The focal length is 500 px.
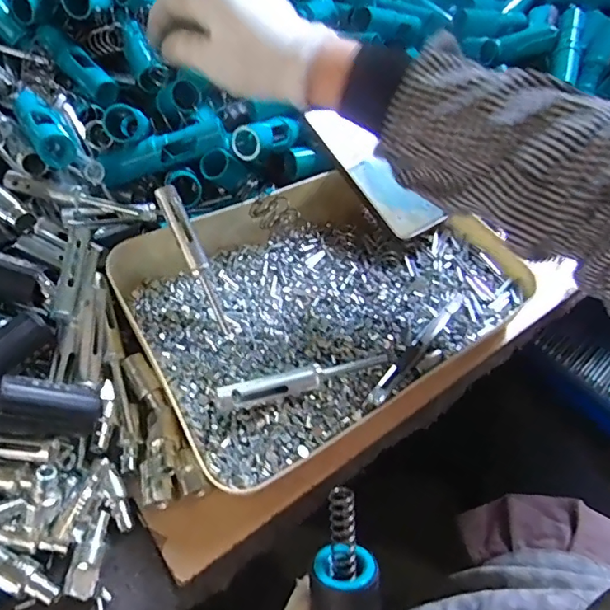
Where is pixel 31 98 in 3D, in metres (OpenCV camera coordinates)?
(-0.252, -0.191, 0.461)

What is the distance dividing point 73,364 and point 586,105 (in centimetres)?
38.4

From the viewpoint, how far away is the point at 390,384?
1.218 ft

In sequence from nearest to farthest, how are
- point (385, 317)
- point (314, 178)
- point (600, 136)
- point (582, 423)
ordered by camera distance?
point (600, 136) < point (385, 317) < point (314, 178) < point (582, 423)

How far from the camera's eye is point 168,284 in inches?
17.33

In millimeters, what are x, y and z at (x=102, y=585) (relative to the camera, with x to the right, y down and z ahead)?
(-133, 185, 329)

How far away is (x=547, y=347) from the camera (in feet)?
2.534

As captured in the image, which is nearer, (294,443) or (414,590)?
(294,443)

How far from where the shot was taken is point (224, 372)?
0.371 metres

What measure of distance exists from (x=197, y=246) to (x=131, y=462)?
17.2 cm

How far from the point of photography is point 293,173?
1.635ft

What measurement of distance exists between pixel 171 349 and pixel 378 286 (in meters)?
0.188

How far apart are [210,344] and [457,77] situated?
259 millimetres

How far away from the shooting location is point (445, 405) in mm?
436

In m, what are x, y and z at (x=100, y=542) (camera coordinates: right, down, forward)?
(-0.137, 0.160, 0.336)

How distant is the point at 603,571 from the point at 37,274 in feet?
1.875

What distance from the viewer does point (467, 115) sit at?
1.031 ft

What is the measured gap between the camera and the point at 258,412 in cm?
35.6

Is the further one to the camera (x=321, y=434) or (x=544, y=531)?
(x=544, y=531)

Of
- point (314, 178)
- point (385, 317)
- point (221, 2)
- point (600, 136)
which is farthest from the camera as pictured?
point (314, 178)

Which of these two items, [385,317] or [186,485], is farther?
[385,317]

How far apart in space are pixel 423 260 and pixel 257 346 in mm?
187

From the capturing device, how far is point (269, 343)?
1.310 ft
